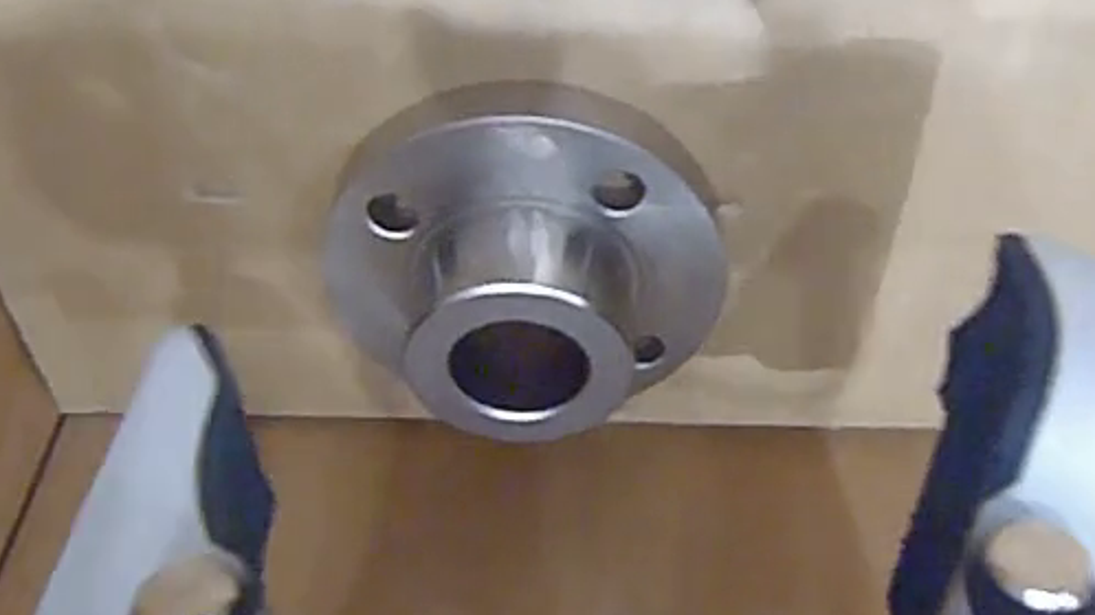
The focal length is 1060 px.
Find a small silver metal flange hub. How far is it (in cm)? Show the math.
Pixel: (526, 251)
Endpoints: (422, 107), (627, 398)
Apparent size = √((627 − 422)² + (398 − 107)²) = 356 px
Real size ≈ 4.4 cm
Depth = focal length × real size / apparent size = 1060 × 4.4 / 356 = 13.1 cm
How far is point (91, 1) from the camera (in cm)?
12.7
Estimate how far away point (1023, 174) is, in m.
0.141
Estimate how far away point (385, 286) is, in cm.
13.9
